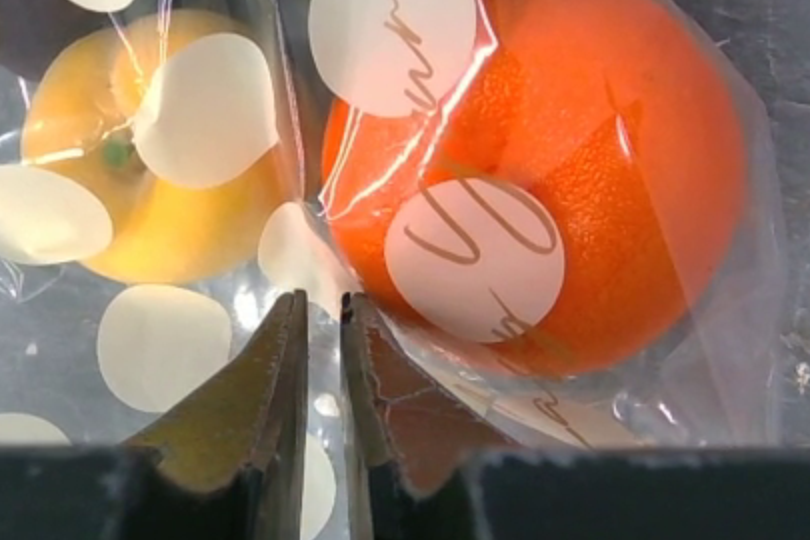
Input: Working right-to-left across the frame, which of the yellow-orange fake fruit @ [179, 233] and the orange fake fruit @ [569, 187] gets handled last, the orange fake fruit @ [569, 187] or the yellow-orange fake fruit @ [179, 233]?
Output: the yellow-orange fake fruit
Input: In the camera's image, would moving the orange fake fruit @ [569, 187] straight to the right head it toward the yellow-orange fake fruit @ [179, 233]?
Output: no
